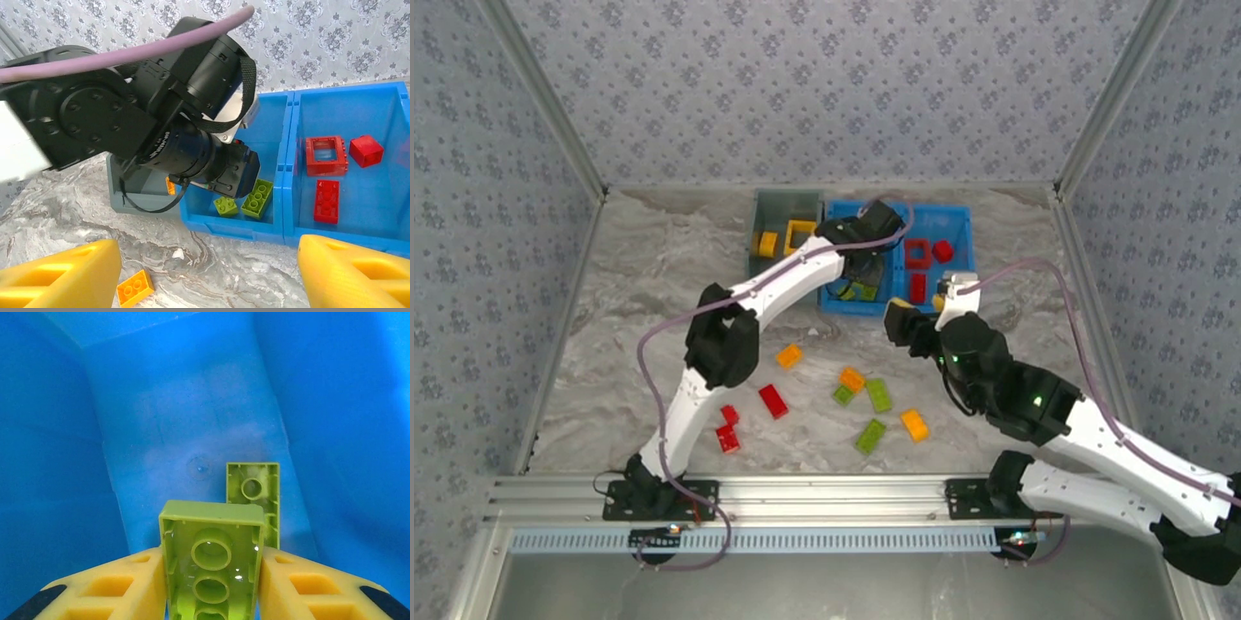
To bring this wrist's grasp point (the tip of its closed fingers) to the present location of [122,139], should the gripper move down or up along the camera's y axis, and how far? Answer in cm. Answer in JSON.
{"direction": "up", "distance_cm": 4.5}

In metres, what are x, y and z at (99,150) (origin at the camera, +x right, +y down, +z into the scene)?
(-0.069, -0.002, 0.161)

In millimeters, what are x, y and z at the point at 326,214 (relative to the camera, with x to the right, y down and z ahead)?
(171, 85, 353)

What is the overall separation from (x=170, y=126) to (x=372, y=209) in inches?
12.98

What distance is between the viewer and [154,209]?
0.425 metres

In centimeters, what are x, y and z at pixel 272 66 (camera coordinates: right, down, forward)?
(16.1, -21.2, 60.2)

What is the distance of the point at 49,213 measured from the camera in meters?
0.577

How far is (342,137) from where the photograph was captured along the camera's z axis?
1.448 ft

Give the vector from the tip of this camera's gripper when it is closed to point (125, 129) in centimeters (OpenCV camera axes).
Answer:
(-5.4, -5.1, 7.0)

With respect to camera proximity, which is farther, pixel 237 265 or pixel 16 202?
pixel 16 202

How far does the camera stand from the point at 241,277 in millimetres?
354

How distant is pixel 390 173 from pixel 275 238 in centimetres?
20.3

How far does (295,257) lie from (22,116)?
35.3cm

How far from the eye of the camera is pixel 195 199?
0.406 meters

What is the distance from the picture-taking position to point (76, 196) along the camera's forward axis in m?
0.589

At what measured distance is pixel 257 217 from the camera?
1.287 feet

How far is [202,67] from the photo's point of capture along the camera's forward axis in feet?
0.619

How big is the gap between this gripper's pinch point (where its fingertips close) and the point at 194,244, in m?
0.338

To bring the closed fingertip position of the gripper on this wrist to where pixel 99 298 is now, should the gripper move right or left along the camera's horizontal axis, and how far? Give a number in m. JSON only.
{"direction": "left", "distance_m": 0.035}

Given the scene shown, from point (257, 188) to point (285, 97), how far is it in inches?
6.38

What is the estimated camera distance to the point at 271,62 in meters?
0.597

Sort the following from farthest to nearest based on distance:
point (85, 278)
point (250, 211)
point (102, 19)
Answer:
1. point (102, 19)
2. point (250, 211)
3. point (85, 278)

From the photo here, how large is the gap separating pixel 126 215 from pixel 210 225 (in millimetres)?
212

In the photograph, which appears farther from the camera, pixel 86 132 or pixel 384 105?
pixel 384 105

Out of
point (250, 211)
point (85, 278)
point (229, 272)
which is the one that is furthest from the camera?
point (250, 211)

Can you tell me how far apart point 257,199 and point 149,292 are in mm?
218

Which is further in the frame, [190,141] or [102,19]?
[102,19]
